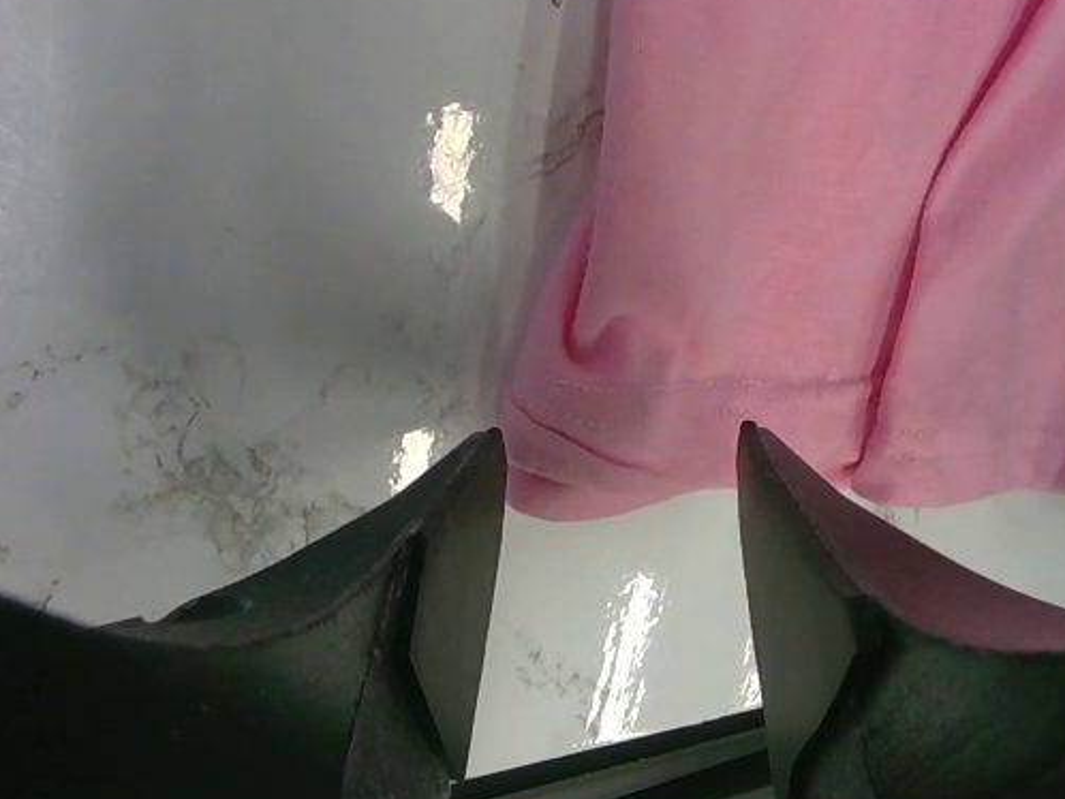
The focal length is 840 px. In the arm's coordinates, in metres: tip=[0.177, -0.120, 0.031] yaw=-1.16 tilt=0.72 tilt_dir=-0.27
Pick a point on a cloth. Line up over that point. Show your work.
Cloth: pixel (935, 77)
Going straight down, the gripper lands at: (581, 423)
Gap right in the image ~ 0.087 m
Gap up in the image ~ 0.062 m
Image right, in the arm's axes = (cos(yaw), sin(yaw)) = (cos(-1.16), sin(-1.16)) = (0.399, -0.917)
Image up, in the arm's axes = (-sin(yaw), cos(yaw)) = (0.917, 0.399)
Move = gap right * image right + gap up * image up = 0.087 * (0.399, -0.917) + 0.062 * (0.917, 0.399) = (0.092, -0.055) m
Target = tip + move = (0.177, -0.120) + (0.092, -0.055) = (0.269, -0.175) m
Length of the move = sqrt(0.092**2 + (-0.055)**2) = 0.107 m
Lined up already (within 0.02 m)? 0.107 >= 0.02, so no
